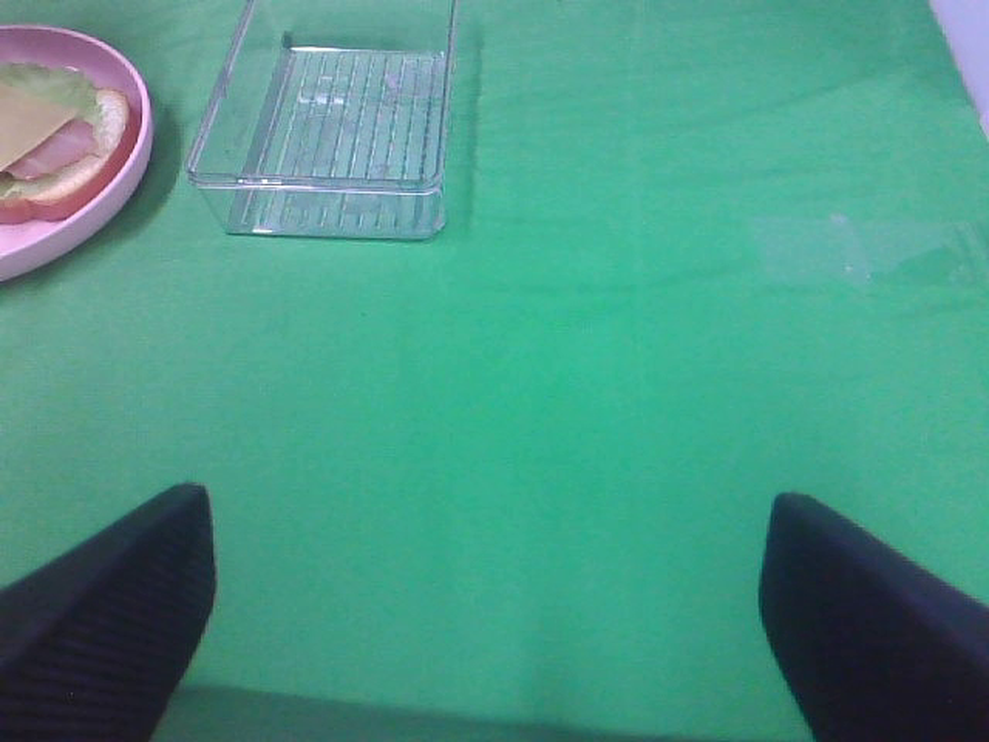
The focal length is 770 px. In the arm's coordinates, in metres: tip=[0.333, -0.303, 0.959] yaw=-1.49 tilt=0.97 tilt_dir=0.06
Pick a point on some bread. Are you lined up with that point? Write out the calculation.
Bread: at (53, 197)
Where the gripper would land if lowered vertically: (466, 740)
Gap right in the picture ~ -0.223 m
Gap up in the picture ~ 0.261 m
Picture right, in the arm's axes = (cos(yaw), sin(yaw)) = (cos(-1.49), sin(-1.49)) = (0.081, -0.997)
Picture up, in the arm's axes = (-sin(yaw), cos(yaw)) = (0.997, 0.081)
Move = gap right * picture right + gap up * picture up = -0.223 * (0.081, -0.997) + 0.261 * (0.997, 0.081) = (0.242, 0.243) m
Goal = tip + move = (0.333, -0.303) + (0.242, 0.243) = (0.575, -0.060) m
Distance to move = sqrt(0.242**2 + 0.243**2) = 0.343 m
Lined up (within 0.02 m)? 0.343 >= 0.02, so no
